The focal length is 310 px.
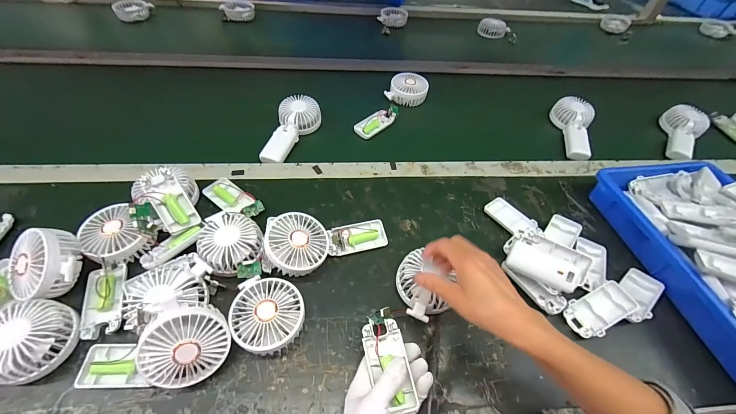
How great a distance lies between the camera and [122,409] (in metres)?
0.35

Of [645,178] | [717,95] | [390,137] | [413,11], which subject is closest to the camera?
[645,178]

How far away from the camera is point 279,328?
374 millimetres

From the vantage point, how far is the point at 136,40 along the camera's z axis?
1.10 meters

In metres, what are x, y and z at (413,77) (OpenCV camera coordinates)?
(0.110, -0.318, 0.771)

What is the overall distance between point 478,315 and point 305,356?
0.22 meters

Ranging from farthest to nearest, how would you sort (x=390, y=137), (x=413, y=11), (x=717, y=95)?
(x=413, y=11)
(x=717, y=95)
(x=390, y=137)

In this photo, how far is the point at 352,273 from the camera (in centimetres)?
46.8

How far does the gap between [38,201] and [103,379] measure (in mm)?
358

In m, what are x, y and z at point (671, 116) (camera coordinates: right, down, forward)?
(0.784, -0.235, 0.813)

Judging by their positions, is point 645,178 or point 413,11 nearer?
point 645,178

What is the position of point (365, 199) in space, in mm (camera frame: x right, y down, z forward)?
(-4, -13, 560)

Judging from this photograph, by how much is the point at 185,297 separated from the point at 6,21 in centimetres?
153.7

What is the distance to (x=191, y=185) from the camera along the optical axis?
51.5cm

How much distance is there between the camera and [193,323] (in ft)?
1.10

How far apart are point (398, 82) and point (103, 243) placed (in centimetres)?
65.6

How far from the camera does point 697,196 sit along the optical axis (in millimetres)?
545

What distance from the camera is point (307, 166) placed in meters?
0.60

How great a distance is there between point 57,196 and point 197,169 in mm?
223

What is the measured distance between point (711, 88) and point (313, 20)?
1.24m

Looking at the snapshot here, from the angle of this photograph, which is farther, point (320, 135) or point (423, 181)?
point (320, 135)

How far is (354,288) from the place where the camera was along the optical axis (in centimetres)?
45.3

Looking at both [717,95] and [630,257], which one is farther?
[717,95]
